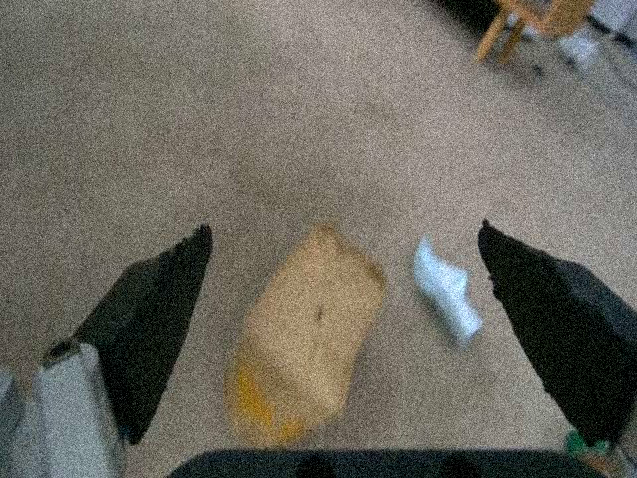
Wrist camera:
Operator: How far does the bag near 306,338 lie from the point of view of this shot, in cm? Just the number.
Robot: 27.9
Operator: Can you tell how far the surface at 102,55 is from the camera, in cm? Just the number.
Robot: 49.6
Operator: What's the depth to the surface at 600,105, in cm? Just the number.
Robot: 150.3
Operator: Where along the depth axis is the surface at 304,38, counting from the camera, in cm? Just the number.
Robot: 77.8
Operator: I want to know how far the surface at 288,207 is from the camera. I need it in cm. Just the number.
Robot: 45.8
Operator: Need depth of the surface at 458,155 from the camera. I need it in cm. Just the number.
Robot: 72.3
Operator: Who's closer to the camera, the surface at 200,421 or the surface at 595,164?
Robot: surface at 200,421
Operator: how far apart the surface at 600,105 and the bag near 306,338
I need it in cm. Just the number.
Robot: 187.3
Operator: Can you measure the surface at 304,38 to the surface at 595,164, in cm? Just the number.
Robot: 96.3
